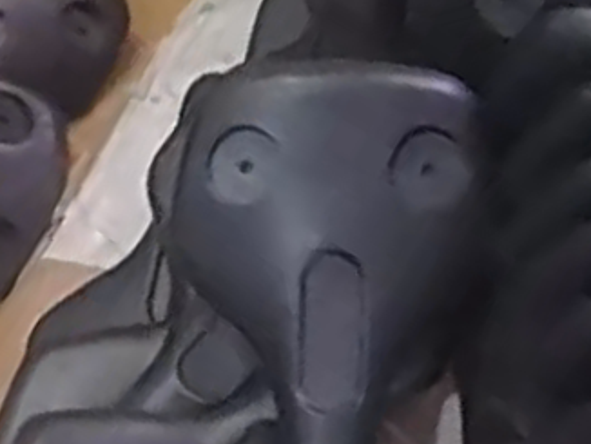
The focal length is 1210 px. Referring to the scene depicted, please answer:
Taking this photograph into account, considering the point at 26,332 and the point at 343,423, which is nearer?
the point at 343,423

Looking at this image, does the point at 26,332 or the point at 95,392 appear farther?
the point at 26,332

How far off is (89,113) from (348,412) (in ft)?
1.31

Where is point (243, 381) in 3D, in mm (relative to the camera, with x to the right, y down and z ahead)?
(-27, 82, 623)

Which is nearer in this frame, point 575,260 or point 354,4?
point 575,260

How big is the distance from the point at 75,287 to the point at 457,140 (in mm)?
266

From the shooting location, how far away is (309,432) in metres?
0.58

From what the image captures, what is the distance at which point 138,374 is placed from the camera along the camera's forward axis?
25.79 inches

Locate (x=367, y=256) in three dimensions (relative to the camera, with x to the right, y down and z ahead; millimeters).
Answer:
(35, 17, 595)

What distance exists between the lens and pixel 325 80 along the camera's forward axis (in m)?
0.60

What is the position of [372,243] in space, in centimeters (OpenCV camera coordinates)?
(3.8, 1.1, 59.5)

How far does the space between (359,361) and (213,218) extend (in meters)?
0.10

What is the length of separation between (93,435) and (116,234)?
0.667 feet

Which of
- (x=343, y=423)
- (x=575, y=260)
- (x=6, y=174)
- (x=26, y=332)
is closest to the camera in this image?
(x=575, y=260)

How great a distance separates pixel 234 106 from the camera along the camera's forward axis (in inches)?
23.87

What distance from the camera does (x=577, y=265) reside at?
0.50m

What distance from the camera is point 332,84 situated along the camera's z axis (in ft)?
1.96

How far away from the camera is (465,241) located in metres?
0.59

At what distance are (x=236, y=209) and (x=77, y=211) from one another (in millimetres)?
228

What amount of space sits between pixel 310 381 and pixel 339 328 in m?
0.03

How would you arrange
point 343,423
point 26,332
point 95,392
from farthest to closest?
point 26,332
point 95,392
point 343,423

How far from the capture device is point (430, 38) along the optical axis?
2.262 ft

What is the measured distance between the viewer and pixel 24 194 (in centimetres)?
81.4
